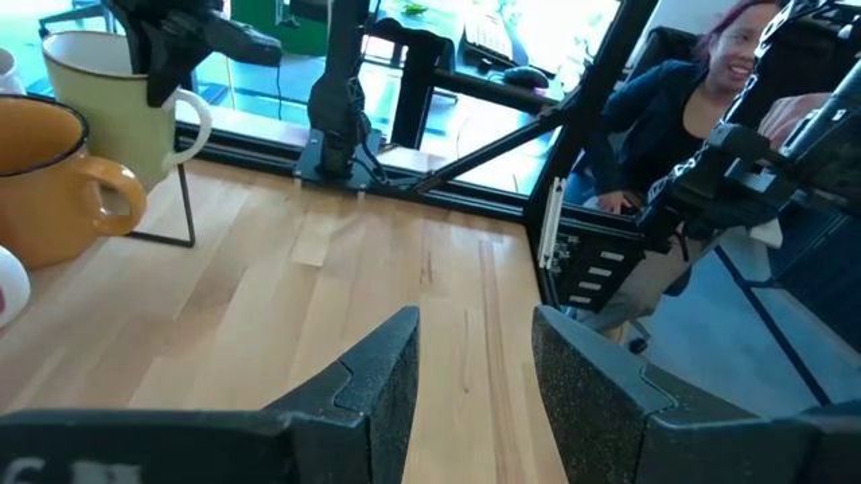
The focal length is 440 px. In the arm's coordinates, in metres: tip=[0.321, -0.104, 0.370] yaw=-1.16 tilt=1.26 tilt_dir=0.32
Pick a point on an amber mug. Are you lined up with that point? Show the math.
Amber mug: pixel (55, 217)
Where the gripper would land if lowered straight down: below the picture
Error right in the picture ≈ -0.262 m
Error up in the picture ≈ 0.198 m
Picture right, in the arm's axes = (cos(yaw), sin(yaw)) = (cos(-1.16), sin(-1.16)) = (0.399, -0.917)
Picture up, in the arm's axes = (-sin(yaw), cos(yaw)) = (0.917, 0.399)
Move = error right * picture right + error up * picture up = -0.262 * (0.399, -0.917) + 0.198 * (0.917, 0.399) = (0.077, 0.319) m
Goal = tip + move = (0.321, -0.104) + (0.077, 0.319) = (0.398, 0.215) m
Length of the move = sqrt(0.077^2 + 0.319^2) = 0.328 m
Lined up (within 0.02 m)? 0.328 >= 0.02, so no
